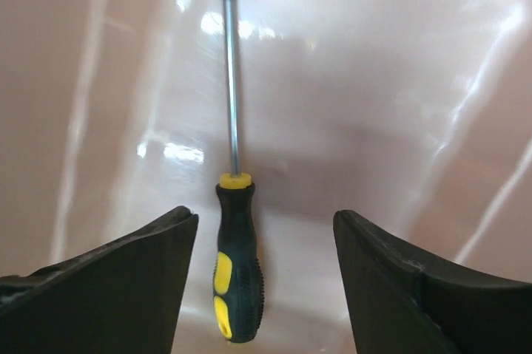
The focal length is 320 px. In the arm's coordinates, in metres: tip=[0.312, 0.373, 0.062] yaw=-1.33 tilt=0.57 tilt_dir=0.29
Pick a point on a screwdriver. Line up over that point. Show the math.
Screwdriver: pixel (238, 277)
Where the gripper would land: (266, 196)
Error right in the image ≈ -0.013 m
Error up in the image ≈ -0.038 m
Image right, in the arm's axes = (cos(yaw), sin(yaw)) = (cos(-1.33), sin(-1.33)) = (0.238, -0.971)
Image up, in the arm's axes = (-sin(yaw), cos(yaw)) = (0.971, 0.238)
Move = error right · image right + error up · image up = -0.013 · (0.238, -0.971) + (-0.038) · (0.971, 0.238) = (-0.040, 0.004) m
New position = tip + move = (0.312, 0.373) + (-0.040, 0.004) = (0.272, 0.377) m
Distance to move = √((-0.040)² + 0.004²) = 0.040 m
Lined up to begin with (within 0.02 m)? 0.040 ≥ 0.02, so no
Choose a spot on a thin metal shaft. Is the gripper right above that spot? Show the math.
Thin metal shaft: pixel (231, 36)
Where the gripper would land: (266, 196)
Error right in the image ≈ -0.016 m
Error up in the image ≈ 0.078 m
Image right, in the arm's axes = (cos(yaw), sin(yaw)) = (cos(-1.33), sin(-1.33)) = (0.238, -0.971)
Image up, in the arm's axes = (-sin(yaw), cos(yaw)) = (0.971, 0.238)
Move = error right · image right + error up · image up = -0.016 · (0.238, -0.971) + 0.078 · (0.971, 0.238) = (0.072, 0.034) m
New position = tip + move = (0.312, 0.373) + (0.072, 0.034) = (0.384, 0.407) m
Distance to move = √(0.072² + 0.034²) = 0.080 m
Lined up (within 0.02 m)? 0.080 ≥ 0.02, so no
